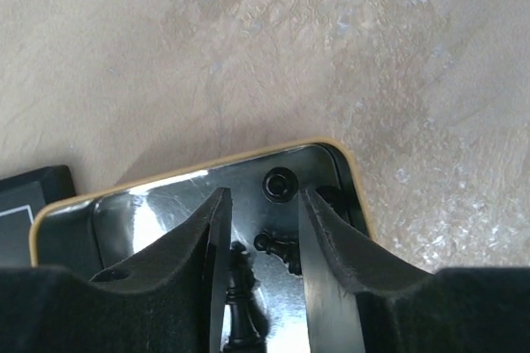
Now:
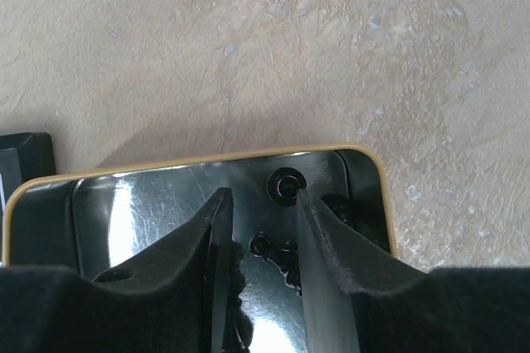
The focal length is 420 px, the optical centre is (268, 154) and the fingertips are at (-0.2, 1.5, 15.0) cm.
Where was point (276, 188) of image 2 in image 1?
[267, 186]
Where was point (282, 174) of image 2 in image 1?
[273, 174]
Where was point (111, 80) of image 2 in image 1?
[114, 110]
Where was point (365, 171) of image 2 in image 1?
[344, 162]
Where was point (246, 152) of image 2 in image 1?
[236, 155]
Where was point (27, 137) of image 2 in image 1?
[47, 170]
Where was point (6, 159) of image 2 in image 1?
[32, 192]
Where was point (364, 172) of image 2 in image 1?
[344, 163]
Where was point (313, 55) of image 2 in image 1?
[290, 61]
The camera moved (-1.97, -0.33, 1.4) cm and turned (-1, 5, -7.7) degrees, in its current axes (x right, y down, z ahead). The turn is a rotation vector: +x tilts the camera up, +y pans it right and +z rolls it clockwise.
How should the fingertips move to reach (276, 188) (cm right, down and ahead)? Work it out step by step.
In image 1: (267, 186)
Lens distortion: small
With the camera's turn undone = (267, 186) rotated by (1, -5, 7.7) degrees = (227, 176)
Shift in x = 227 - 276 = -49 px
Pixels from centre = 227 - 268 = -41 px
Depth = (focal length · move right - pixels from centre · move ahead) / shift = (420 · (-1.97) - (-41) · 1.4) / (-49) = (-827.4 - (-57.4)) / (-49) = -770 / (-49) = 15.7 cm
Right of the camera = (x - centre x) · depth / focal length = (276 - 268) · 15.7 / 420 = 0.3 cm
Down from the camera = (y - centre y) · depth / focal length = (188 - 154) · 15.7 / 420 = 1.3 cm
From the fingertips = (right, down, depth) - fingertips = (0.3, 1.3, 15.7) - (-0.2, 1.5, 15.0) = (0.5, -0.2, 0.7) cm
Would closing now pinch that exact spot? maybe
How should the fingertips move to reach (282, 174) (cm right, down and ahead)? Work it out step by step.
In image 1: (273, 174)
Lens distortion: small
With the camera's turn undone = (273, 174) rotated by (1, -5, 7.7) degrees = (234, 165)
Shift in x = 234 - 282 = -48 px
Pixels from centre = 234 - 268 = -34 px
Depth = (focal length · move right - pixels from centre · move ahead) / shift = (420 · (-1.97) - (-34) · 1.4) / (-48) = (-827.4 - (-47.6)) / (-48) = -779.8 / (-48) = 16.2 cm
Right of the camera = (x - centre x) · depth / focal length = (282 - 268) · 16.2 / 420 = 0.5 cm
Down from the camera = (y - centre y) · depth / focal length = (174 - 154) · 16.2 / 420 = 0.8 cm
From the fingertips = (right, down, depth) - fingertips = (0.5, 0.8, 16.2) - (-0.2, 1.5, 15.0) = (0.7, -0.7, 1.2) cm
Would closing now pinch that exact spot? maybe
